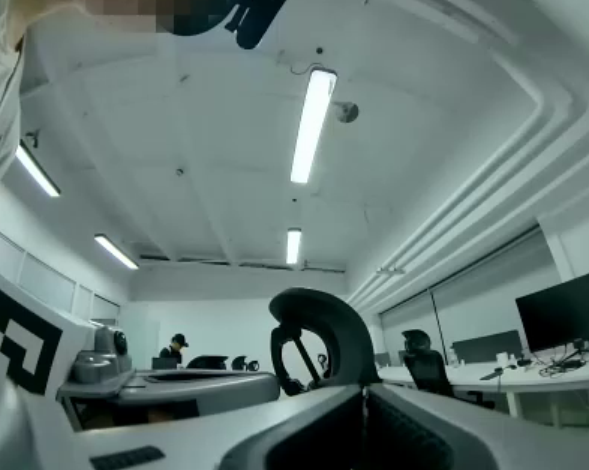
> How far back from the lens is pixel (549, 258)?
0.99 meters.
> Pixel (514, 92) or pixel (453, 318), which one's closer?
Pixel (514, 92).
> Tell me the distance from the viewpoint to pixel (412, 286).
2.65 meters.
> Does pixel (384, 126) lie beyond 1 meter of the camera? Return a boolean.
True
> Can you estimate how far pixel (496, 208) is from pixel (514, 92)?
1.04 meters.
